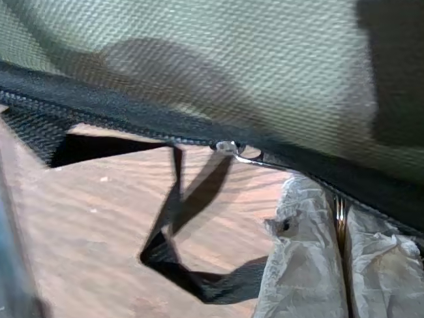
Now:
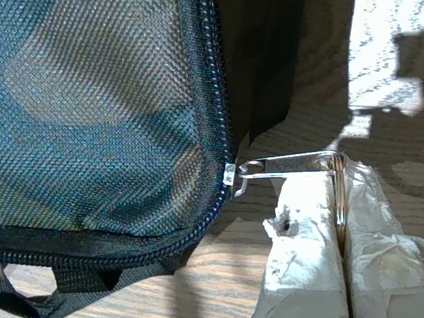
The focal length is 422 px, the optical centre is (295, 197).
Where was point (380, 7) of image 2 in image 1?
out of view
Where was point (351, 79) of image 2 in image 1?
out of view
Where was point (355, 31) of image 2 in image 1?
out of view
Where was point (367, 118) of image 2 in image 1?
out of view
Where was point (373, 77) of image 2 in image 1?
out of view
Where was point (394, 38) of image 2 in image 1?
out of view
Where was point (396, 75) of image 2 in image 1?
out of view
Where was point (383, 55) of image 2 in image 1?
out of view
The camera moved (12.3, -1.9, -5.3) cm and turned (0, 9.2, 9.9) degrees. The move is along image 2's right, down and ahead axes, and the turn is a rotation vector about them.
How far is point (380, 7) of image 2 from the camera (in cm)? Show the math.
Same point in image 1: out of view, so can't triangulate
Estimated depth ≈ 23.7 cm
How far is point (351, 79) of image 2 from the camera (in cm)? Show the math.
Same point in image 1: out of view, so can't triangulate
Estimated depth ≈ 25.4 cm
